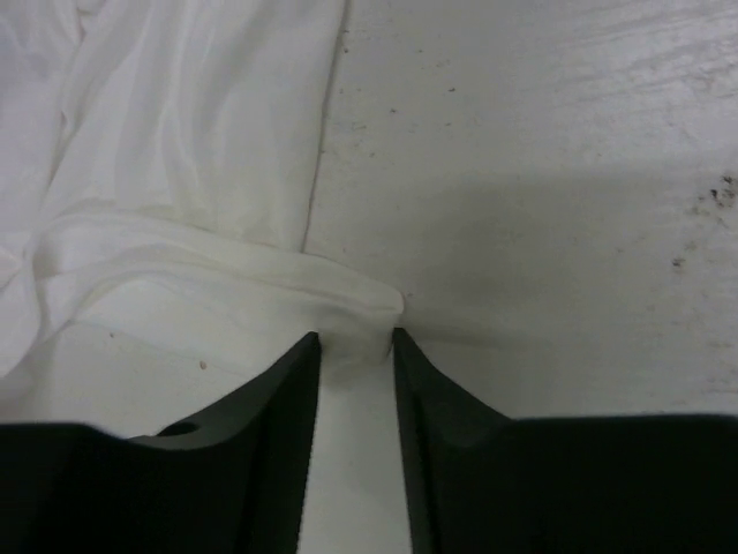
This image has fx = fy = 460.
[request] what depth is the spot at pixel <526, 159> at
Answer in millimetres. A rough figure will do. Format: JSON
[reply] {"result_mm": 121}
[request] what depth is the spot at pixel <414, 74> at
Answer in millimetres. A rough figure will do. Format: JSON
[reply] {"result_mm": 130}
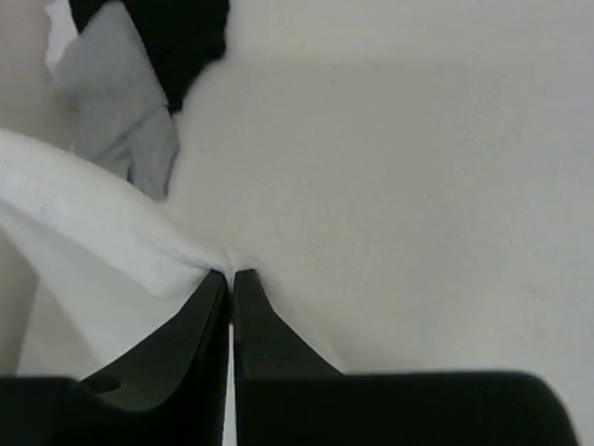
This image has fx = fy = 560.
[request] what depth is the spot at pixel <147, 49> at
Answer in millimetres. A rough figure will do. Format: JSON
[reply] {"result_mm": 635}
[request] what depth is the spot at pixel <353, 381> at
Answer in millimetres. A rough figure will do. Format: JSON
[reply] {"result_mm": 34}
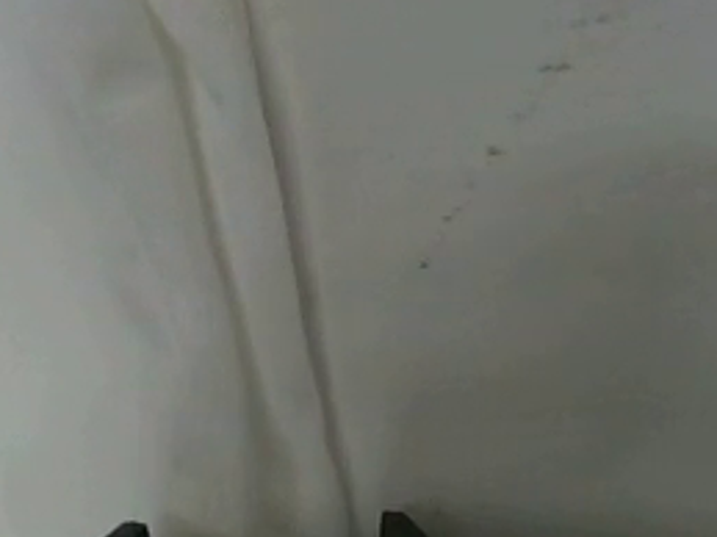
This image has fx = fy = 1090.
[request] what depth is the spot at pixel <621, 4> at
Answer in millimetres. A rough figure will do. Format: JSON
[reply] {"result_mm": 121}
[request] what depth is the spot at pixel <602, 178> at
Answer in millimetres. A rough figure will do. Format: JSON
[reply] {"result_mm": 126}
